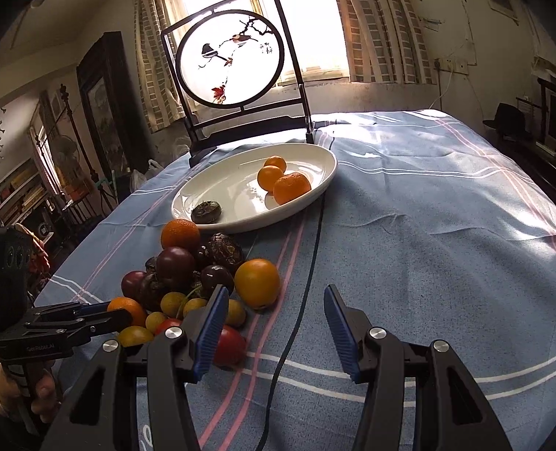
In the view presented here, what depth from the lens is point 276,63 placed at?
1.549ft

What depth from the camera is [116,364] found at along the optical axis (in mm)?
51

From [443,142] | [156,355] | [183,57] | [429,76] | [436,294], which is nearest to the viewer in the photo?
[156,355]

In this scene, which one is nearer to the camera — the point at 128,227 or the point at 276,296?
the point at 276,296

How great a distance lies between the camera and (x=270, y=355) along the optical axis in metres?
0.134

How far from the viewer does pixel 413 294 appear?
0.470 ft

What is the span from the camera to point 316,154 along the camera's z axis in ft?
1.170

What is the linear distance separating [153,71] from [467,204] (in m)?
1.580

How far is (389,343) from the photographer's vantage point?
6.7 centimetres

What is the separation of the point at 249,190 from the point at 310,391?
29.6 cm

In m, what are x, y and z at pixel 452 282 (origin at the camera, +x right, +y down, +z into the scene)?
(0.138, 0.044, 0.134)

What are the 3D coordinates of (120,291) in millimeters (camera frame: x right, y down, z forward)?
(-203, 83, 231)

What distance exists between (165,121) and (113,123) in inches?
24.69

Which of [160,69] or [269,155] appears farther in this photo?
[160,69]

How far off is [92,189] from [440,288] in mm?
2822

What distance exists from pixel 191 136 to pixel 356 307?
647 millimetres

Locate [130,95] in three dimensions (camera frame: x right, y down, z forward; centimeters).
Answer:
(-112.7, -100.7, 123.8)

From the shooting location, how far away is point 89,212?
239.2cm

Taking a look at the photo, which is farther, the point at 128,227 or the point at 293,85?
the point at 293,85

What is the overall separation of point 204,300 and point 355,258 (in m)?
0.135

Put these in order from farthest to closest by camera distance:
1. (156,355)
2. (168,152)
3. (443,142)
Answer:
(168,152), (443,142), (156,355)

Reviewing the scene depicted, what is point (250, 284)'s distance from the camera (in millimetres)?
163

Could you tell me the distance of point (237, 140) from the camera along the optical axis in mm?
610
